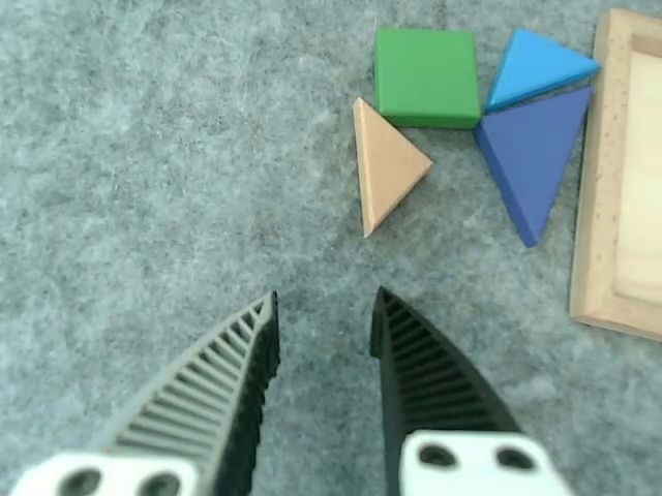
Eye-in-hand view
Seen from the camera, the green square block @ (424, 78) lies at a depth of 16.1 cm.
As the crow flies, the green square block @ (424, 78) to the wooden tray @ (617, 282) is 9.6 cm.
